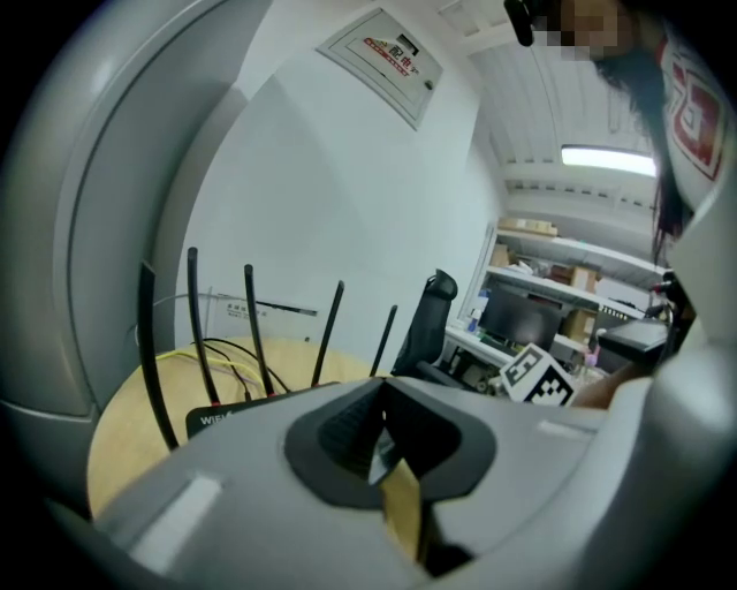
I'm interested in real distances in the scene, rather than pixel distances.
[INFO] point-to-point distance the spot at pixel (245, 179)–the spot at pixel (419, 169): 600 millimeters
[INFO] depth reading for the spot at pixel (372, 350): 738 millimeters
[INFO] depth reading for the spot at pixel (404, 259): 686 millimeters
[INFO] the spot at pixel (419, 169) depth from viewpoint: 591 millimeters
[INFO] depth of the spot at pixel (370, 311): 662 millimeters
[INFO] the spot at pixel (427, 201) to the spot at pixel (335, 142) straight line: 432 millimeters
[INFO] distance camera to the spot at pixel (245, 179): 315 millimeters
[INFO] depth at the spot at pixel (335, 142): 399 millimeters
